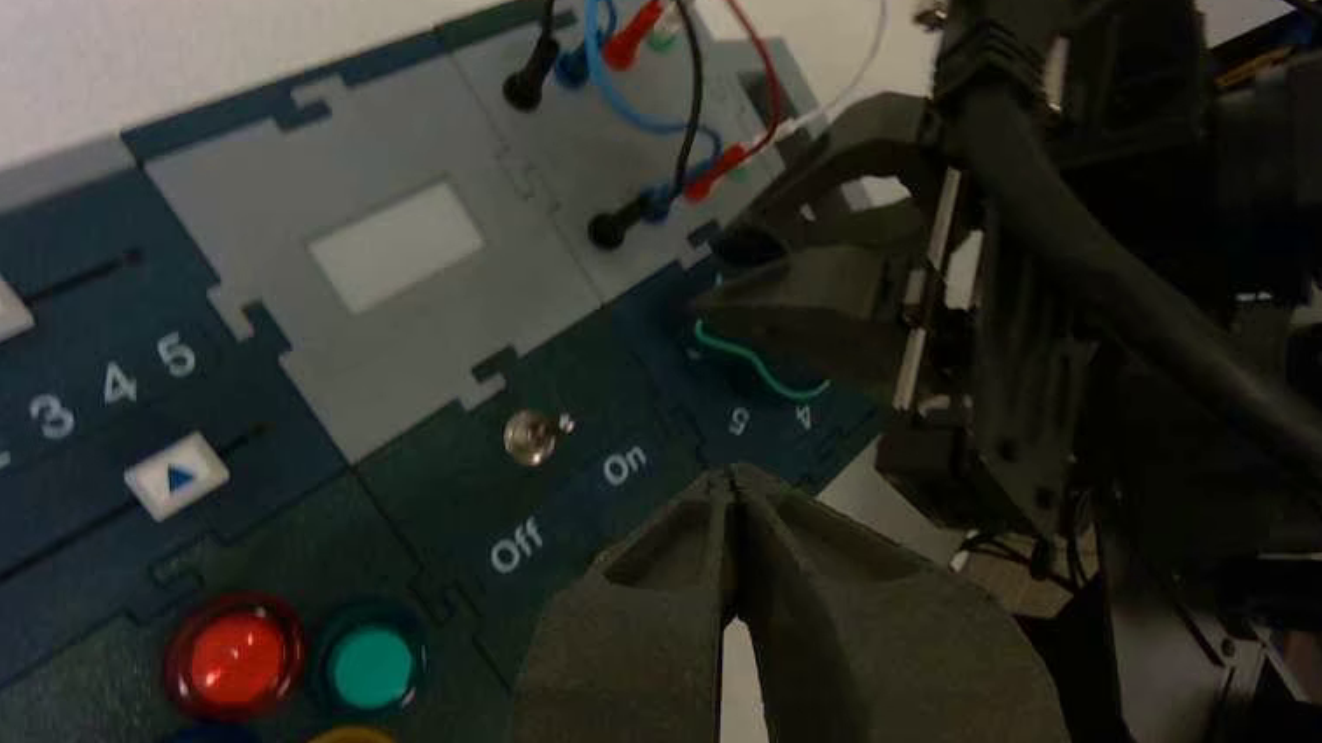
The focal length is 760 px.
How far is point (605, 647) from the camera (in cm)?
7.5
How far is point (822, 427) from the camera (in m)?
0.31
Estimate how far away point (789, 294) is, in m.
0.20
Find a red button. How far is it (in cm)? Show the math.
Position in the image: (231, 666)
Opposite edges: (233, 595), (233, 719)
Size in the image = 719 - 595 = 124 px
Actual size ≈ 3.1 cm
Depth = focal length × actual size / size in the image = 760 × 3.1 / 124 = 19.0 cm
